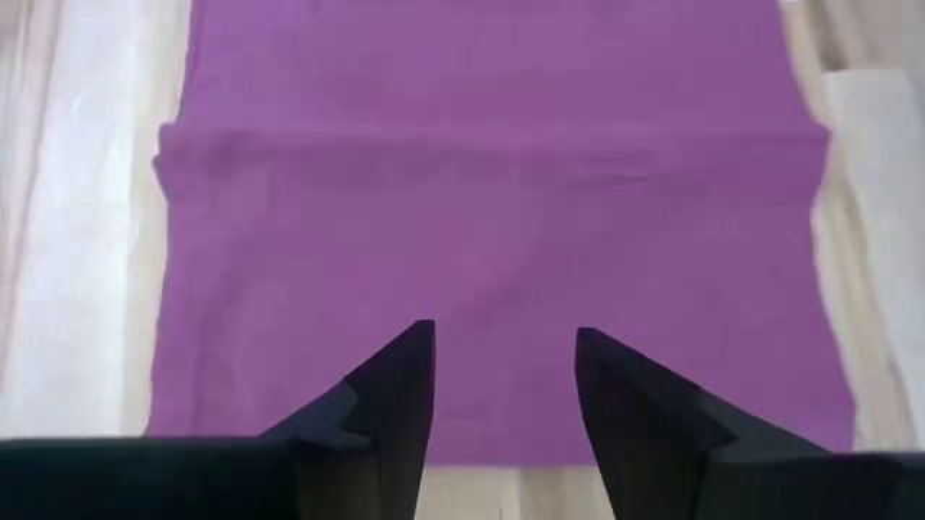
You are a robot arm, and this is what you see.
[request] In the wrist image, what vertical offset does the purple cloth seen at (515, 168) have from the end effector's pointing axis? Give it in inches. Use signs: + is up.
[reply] 1.1
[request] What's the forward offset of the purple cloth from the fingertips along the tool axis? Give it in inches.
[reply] 2.6
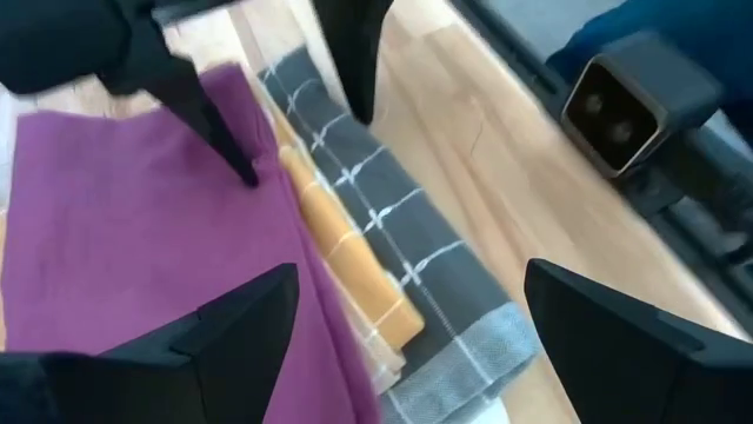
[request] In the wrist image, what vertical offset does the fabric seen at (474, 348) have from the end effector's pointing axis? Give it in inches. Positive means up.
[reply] -1.6
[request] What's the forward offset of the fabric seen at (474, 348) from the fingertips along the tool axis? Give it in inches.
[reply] 0.8
